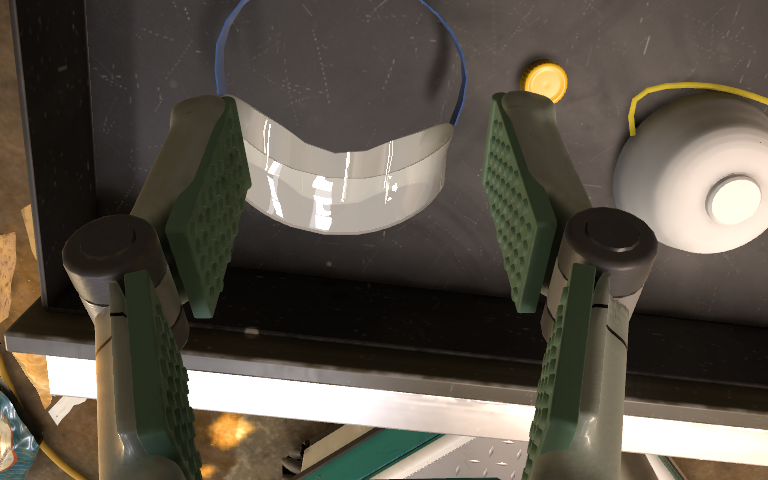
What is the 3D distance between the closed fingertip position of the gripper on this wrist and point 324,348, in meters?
0.30

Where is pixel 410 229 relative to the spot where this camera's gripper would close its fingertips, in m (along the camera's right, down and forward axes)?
(0.025, 0.007, 0.352)

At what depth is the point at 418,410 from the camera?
1.390ft

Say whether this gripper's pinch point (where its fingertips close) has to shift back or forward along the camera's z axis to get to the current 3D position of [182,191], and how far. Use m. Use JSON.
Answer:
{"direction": "back", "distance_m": 0.024}

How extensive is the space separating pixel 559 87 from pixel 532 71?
2.3 centimetres

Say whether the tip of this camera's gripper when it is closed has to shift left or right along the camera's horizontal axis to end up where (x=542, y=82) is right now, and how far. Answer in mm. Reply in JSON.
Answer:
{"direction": "right", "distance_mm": 114}

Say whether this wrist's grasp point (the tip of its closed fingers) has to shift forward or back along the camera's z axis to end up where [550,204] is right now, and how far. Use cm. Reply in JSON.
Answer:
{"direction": "back", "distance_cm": 2.7}

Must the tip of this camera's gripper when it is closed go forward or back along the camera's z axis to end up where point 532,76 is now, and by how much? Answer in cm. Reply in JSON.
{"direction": "forward", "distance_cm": 29.0}

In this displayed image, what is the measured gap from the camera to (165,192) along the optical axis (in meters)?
0.11

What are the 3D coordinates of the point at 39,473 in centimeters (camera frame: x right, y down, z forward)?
(-65.6, 44.5, 117.6)

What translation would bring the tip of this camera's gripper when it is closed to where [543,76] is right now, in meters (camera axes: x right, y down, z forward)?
(0.114, -0.098, 0.291)

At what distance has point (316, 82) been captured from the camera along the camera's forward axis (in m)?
0.44

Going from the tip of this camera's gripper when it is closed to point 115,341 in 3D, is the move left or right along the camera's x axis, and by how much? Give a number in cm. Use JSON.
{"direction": "left", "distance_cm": 3.4}

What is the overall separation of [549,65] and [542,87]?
0.01 m

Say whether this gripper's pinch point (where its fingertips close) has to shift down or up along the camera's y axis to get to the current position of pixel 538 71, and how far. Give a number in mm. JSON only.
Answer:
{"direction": "up", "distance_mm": 101}

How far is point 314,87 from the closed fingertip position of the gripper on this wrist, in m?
0.32

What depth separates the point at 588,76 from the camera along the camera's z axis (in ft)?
1.44

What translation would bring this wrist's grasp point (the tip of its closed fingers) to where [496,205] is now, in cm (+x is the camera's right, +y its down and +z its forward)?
(2.9, 0.8, 0.1)

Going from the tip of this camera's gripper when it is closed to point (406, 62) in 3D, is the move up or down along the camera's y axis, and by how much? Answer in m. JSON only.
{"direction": "up", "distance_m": 0.109}
